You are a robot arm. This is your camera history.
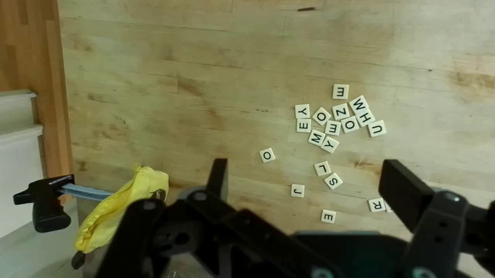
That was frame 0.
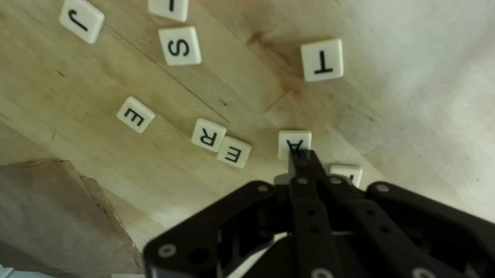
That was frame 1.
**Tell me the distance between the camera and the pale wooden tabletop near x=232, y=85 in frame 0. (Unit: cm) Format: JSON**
{"answer_cm": 40.3}

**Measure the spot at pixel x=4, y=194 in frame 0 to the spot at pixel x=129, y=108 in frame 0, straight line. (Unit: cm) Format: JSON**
{"answer_cm": 206.5}

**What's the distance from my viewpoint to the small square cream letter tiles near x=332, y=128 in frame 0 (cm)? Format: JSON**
{"answer_cm": 38.2}

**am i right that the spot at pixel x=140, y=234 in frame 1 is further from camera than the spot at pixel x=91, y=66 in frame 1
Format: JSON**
{"answer": true}

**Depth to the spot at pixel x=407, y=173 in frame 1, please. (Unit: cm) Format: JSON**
{"answer_cm": 17.1}

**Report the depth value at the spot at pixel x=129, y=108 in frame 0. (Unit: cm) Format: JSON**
{"answer_cm": 45.9}

